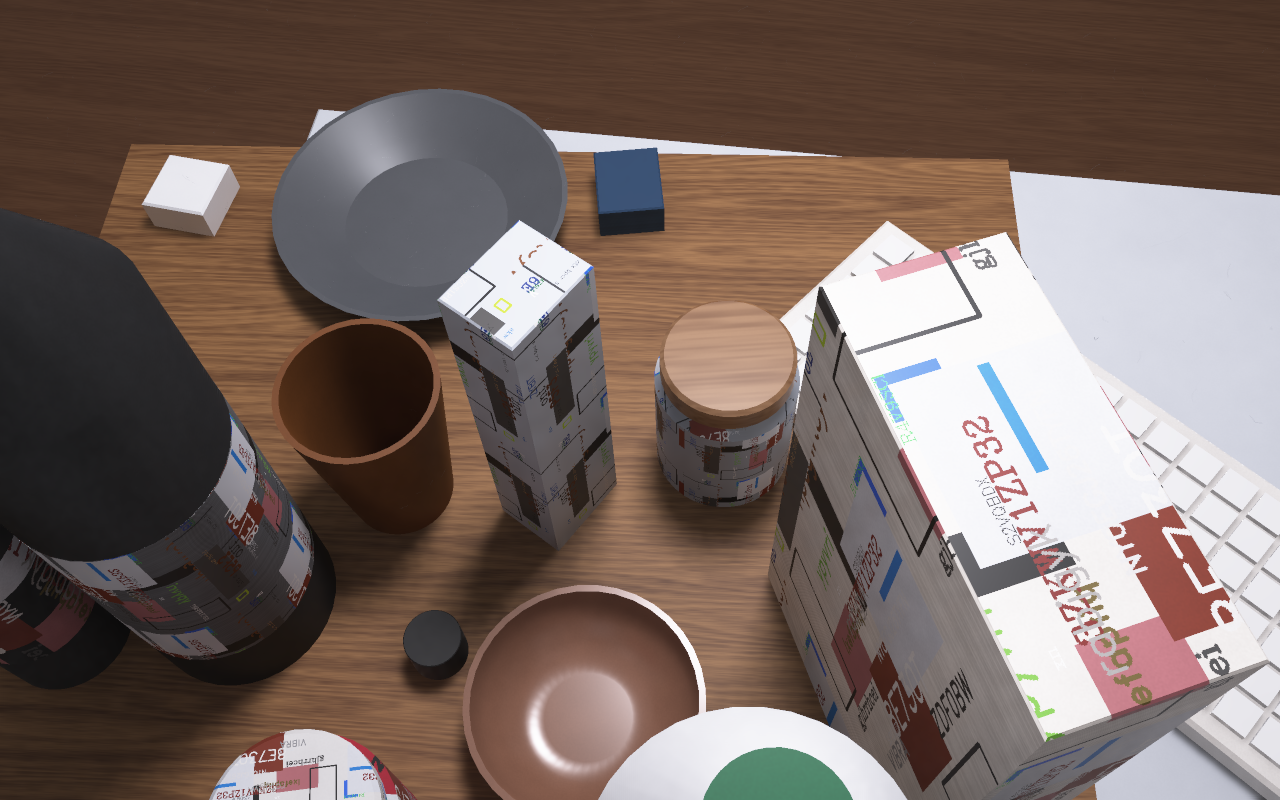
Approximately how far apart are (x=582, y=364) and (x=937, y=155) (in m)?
1.14

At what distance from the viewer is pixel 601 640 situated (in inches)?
21.61

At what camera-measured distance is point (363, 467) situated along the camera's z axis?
50.0cm

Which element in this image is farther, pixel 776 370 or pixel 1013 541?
pixel 776 370

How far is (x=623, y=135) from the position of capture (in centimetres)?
152.8

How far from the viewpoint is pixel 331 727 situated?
0.54m

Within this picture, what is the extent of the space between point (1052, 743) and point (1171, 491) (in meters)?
0.31

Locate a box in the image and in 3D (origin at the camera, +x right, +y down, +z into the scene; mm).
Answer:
(986, 542), at (93, 38, 316)

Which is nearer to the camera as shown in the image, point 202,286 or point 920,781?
point 920,781

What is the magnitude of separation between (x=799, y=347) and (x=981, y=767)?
0.30 m

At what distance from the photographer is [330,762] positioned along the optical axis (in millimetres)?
436

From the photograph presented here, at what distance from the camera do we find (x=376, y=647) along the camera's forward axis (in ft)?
1.83

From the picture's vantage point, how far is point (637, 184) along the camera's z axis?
66.7 cm

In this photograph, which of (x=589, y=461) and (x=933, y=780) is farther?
(x=589, y=461)

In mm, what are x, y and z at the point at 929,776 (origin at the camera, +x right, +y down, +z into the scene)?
(98, 128, 399)

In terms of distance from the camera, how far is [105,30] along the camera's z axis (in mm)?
1653

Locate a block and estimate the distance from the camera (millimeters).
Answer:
(191,195), 672 millimeters

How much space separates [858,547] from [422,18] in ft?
4.68

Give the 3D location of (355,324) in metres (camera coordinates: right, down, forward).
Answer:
(-0.128, -0.034, 0.530)
